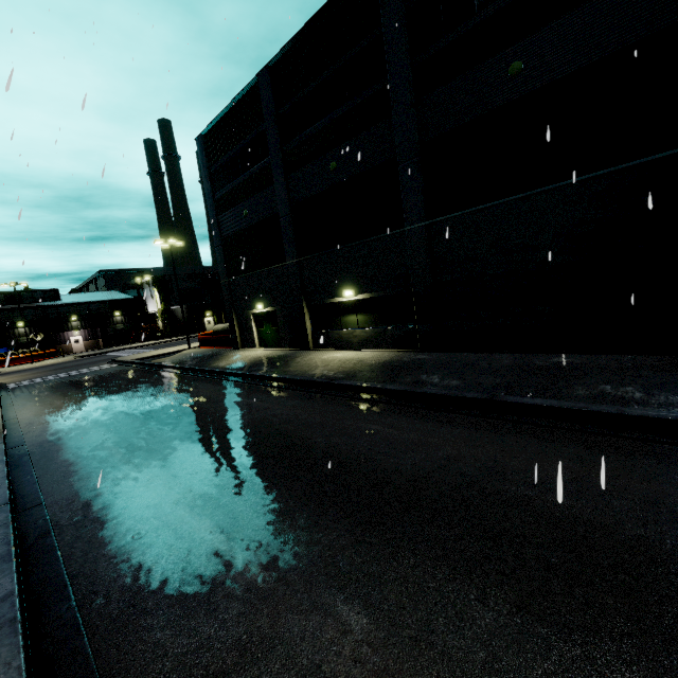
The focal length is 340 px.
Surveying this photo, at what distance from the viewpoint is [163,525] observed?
190 inches

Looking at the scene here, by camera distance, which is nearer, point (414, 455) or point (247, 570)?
point (247, 570)

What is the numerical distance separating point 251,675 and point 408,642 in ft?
4.18

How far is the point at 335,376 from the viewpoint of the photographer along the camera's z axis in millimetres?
13336

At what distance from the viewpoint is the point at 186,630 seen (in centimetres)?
315

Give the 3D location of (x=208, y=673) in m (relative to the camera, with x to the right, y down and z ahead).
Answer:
(-1.06, 2.71, 2.75)

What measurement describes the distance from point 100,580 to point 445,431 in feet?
18.4

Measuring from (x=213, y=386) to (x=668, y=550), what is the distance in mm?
13559

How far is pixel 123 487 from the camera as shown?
616 cm

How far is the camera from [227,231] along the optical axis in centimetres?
2352

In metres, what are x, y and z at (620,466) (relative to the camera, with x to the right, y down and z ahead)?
(3.90, 1.77, 4.70)

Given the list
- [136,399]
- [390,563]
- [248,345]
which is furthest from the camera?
[248,345]

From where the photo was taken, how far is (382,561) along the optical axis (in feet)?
11.9

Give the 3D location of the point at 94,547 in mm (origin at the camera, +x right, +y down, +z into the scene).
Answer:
(-3292, 2806, 4570)

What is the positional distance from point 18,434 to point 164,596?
10.6 metres

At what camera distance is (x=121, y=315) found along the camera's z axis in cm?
5731

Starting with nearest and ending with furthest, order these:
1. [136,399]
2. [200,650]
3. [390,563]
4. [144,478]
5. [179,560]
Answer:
1. [200,650]
2. [390,563]
3. [179,560]
4. [144,478]
5. [136,399]

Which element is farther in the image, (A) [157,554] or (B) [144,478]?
(B) [144,478]

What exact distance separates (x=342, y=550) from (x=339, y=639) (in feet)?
3.33

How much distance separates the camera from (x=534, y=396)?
8.21 m

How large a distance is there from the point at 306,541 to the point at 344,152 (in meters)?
15.7

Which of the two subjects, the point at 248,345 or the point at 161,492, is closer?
the point at 161,492

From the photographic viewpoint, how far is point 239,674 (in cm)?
271
